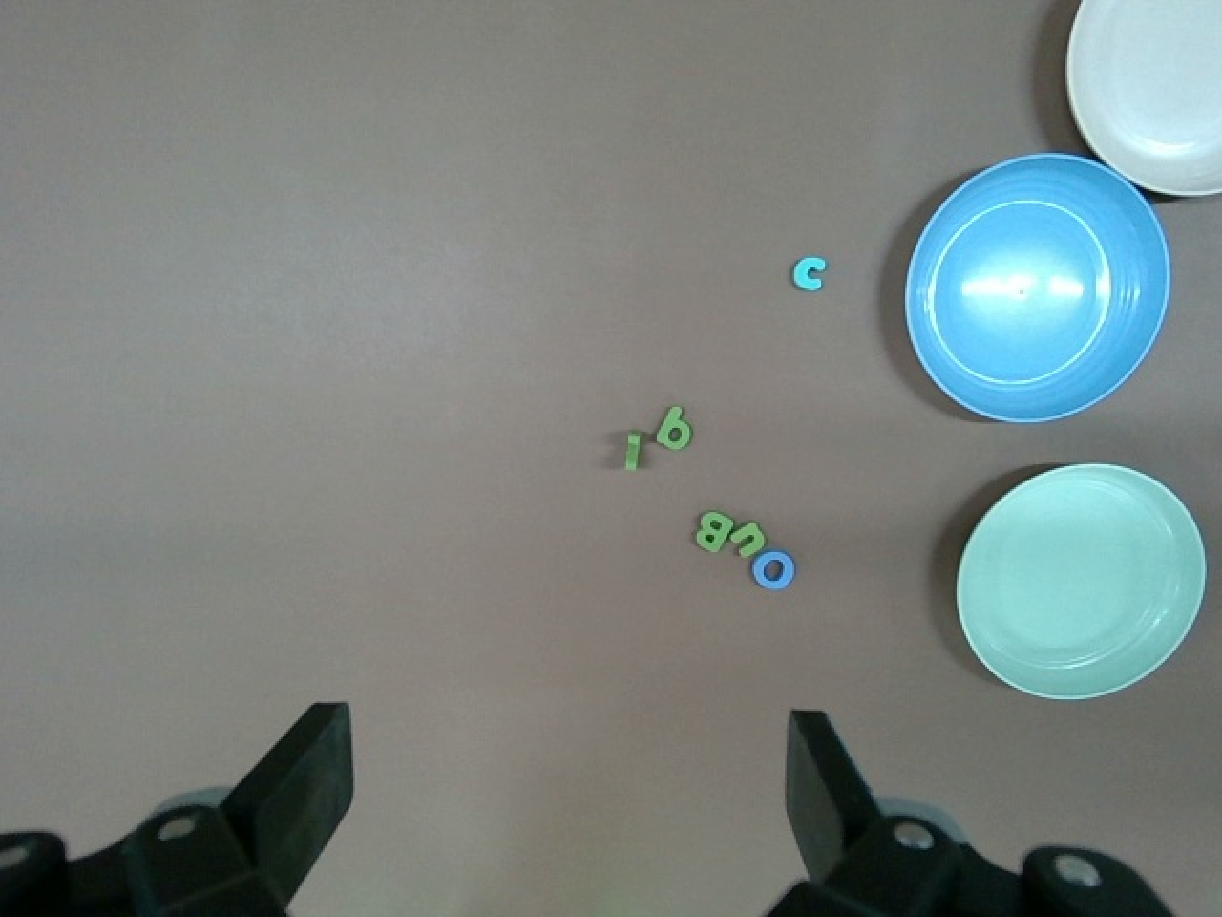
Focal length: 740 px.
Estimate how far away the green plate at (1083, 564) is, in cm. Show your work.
Physical size ~ 19.7 cm
Opposite edges: (1082, 465), (1082, 698)
Size in the image = 698 - 465 = 233 px
Depth = focal length * physical size / size in the image = 740 * 19.7 / 233 = 62.6 cm
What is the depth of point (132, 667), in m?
0.640
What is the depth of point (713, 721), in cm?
64.1
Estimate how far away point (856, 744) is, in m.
0.643
